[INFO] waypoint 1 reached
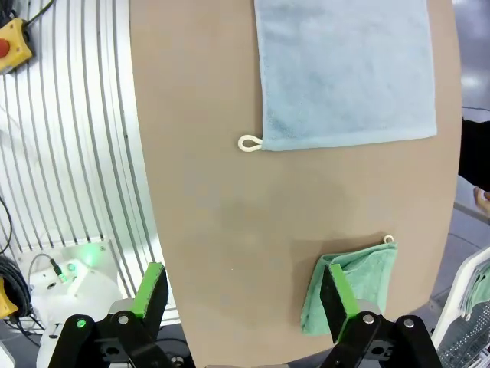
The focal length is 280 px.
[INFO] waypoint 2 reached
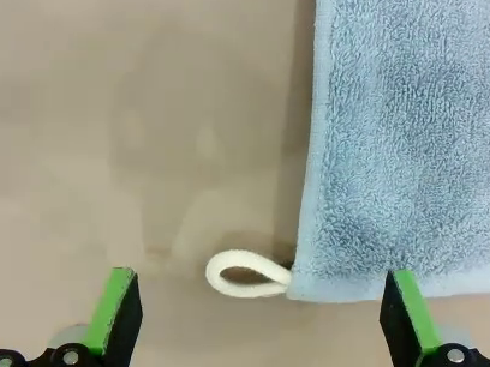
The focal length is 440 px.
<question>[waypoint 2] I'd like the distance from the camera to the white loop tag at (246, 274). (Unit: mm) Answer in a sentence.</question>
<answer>The estimated depth of the white loop tag at (246, 274) from the camera is 162 mm.</answer>
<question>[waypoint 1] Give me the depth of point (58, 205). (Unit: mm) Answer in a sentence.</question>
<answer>The image puts point (58, 205) at a depth of 440 mm.</answer>
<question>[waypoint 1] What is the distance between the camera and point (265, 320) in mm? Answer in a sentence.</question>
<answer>The camera is separated from point (265, 320) by 446 mm.</answer>
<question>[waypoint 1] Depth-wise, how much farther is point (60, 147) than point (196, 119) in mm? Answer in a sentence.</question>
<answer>The distance from the camera to point (60, 147) minus the distance to point (196, 119) comes out to 86 mm.</answer>
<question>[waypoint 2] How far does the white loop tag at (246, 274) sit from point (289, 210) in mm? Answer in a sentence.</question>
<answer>Going straight from point (289, 210) to the white loop tag at (246, 274) covers 31 mm.</answer>
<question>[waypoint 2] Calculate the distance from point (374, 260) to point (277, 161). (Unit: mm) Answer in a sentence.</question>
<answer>From point (374, 260) to point (277, 161) it is 53 mm.</answer>
